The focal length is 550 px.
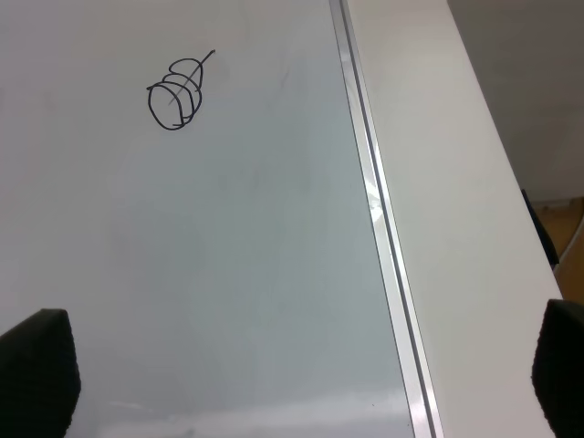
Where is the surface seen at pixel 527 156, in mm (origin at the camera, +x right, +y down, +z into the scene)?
(384, -107, 895)

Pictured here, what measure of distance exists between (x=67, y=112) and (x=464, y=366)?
1.203 ft

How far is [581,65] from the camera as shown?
0.72 metres

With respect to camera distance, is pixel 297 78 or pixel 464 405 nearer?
pixel 464 405

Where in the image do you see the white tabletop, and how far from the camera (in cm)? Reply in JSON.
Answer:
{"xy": [438, 182], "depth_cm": 43.5}

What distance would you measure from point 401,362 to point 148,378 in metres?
0.16

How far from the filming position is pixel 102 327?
1.223ft

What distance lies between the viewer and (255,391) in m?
0.35

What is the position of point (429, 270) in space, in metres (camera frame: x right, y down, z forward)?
(0.100, 0.034, 0.394)

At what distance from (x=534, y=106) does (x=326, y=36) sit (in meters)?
0.41

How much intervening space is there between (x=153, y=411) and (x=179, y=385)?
0.82 inches

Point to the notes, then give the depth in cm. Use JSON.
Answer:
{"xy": [179, 96], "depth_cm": 47.4}

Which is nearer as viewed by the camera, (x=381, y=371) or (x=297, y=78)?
(x=381, y=371)

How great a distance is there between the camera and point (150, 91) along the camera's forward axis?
0.48m

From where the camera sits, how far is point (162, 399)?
0.35m

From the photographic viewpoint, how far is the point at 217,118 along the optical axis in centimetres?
46.2

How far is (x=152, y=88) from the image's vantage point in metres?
0.48

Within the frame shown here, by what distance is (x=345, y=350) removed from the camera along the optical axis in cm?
36.3
